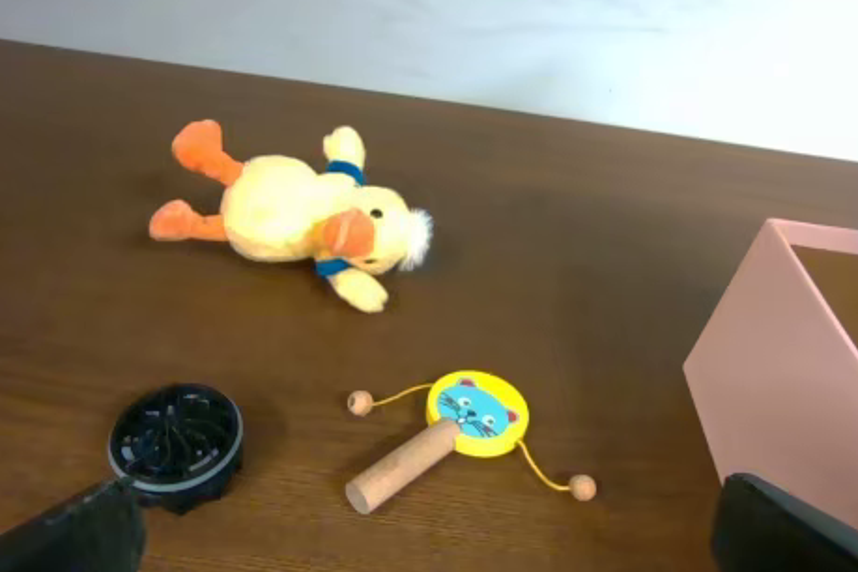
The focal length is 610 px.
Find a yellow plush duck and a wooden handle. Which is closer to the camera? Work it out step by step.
Yellow plush duck: pixel (300, 215), depth ~ 33.7 cm
Wooden handle: pixel (389, 473), depth ~ 25.1 cm
Compare the depths: 25.1 < 33.7
Closer to the camera: wooden handle
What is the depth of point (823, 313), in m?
0.226
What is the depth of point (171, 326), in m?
0.321
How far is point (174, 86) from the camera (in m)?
0.548
